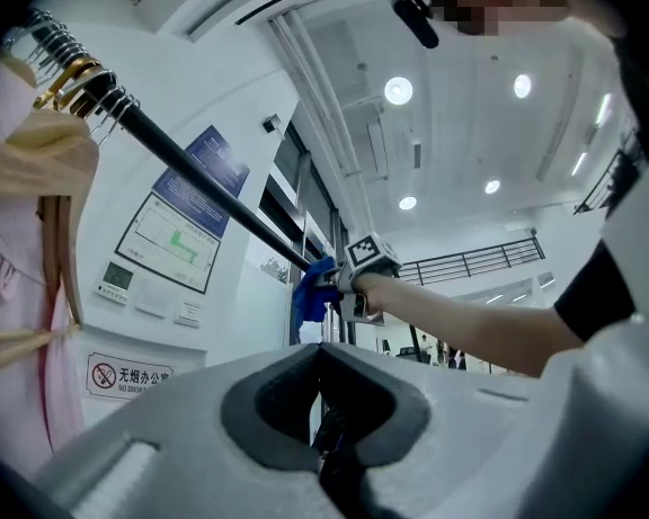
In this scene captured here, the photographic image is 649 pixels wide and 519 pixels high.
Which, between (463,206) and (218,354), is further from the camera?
(463,206)

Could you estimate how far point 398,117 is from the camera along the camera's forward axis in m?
2.742

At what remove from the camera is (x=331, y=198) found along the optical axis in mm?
3848

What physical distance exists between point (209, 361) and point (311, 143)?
3339 mm

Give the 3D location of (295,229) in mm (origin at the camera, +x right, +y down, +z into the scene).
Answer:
(-319, -340, 1861)

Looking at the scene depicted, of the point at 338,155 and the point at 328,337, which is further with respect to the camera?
the point at 338,155

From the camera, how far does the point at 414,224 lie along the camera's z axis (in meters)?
5.401

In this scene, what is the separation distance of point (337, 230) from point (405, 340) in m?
3.788

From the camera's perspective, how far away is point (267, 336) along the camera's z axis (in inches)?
47.87

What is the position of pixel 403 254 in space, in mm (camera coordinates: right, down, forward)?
(2477, -147, 5041)

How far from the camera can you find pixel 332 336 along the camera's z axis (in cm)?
238.9

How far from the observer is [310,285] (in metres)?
0.372

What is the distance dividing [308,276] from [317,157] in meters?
3.265

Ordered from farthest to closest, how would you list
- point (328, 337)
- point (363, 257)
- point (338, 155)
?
1. point (338, 155)
2. point (328, 337)
3. point (363, 257)

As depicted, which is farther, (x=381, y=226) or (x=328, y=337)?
(x=381, y=226)

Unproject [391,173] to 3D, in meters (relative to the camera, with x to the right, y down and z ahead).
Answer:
(1.711, -2.192, 3.943)

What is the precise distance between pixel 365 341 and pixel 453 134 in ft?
17.122

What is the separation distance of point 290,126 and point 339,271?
3119 mm

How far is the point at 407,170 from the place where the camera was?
380.3 cm

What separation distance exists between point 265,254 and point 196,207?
3.136ft

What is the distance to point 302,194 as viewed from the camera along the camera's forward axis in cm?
235.4

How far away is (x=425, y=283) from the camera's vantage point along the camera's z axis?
4466 mm

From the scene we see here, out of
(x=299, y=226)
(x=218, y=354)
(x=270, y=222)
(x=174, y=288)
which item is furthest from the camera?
(x=299, y=226)
